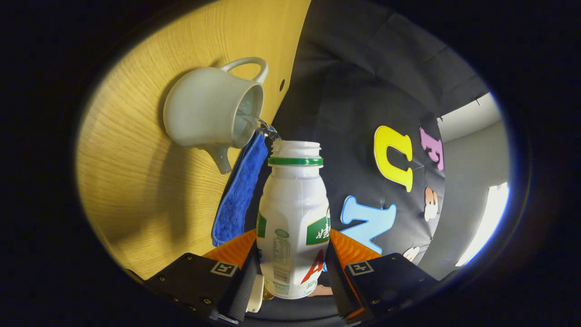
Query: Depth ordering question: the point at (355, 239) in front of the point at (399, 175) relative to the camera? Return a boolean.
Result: true
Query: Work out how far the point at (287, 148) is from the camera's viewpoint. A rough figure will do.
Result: 9 cm
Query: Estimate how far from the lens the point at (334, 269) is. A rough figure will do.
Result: 7 cm
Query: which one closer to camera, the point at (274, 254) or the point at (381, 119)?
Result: the point at (274, 254)
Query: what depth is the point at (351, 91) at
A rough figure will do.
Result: 56 cm
